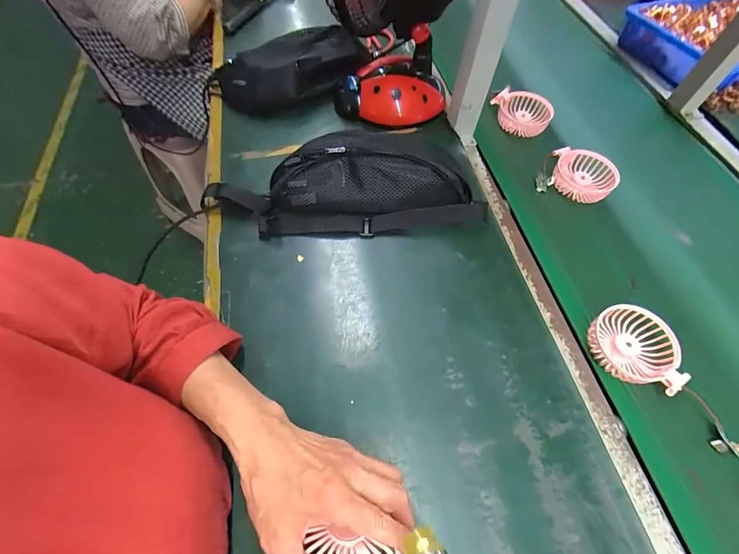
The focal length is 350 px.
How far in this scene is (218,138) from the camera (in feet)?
2.084

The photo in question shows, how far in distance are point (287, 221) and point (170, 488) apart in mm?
335

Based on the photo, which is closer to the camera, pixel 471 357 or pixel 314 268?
pixel 471 357

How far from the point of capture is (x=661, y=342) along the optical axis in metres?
0.411

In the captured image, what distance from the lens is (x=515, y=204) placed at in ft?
1.780

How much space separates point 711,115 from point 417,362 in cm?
73.5

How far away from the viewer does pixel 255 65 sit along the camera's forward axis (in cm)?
58.4

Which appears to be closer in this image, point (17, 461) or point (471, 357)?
point (17, 461)

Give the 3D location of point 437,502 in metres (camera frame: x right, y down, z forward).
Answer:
(0.066, 0.219, 0.339)

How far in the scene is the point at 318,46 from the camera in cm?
59.7

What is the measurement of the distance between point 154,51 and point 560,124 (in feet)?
2.562

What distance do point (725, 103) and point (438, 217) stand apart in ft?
2.062

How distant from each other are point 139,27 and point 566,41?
77.1 cm

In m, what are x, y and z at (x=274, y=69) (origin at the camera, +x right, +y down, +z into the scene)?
(-0.155, -0.339, 0.572)

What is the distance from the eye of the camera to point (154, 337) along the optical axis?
0.327 m

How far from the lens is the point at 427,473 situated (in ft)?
1.151

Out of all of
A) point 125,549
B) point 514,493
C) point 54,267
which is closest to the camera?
point 125,549

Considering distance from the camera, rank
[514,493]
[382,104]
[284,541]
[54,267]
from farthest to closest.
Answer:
[382,104]
[514,493]
[54,267]
[284,541]

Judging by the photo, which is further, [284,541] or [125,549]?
[284,541]

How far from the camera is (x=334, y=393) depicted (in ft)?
1.285

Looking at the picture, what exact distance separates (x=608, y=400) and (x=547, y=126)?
1.457 ft

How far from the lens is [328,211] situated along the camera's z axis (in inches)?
19.37

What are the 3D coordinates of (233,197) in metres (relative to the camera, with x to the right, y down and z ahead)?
(-0.193, -0.113, 0.494)
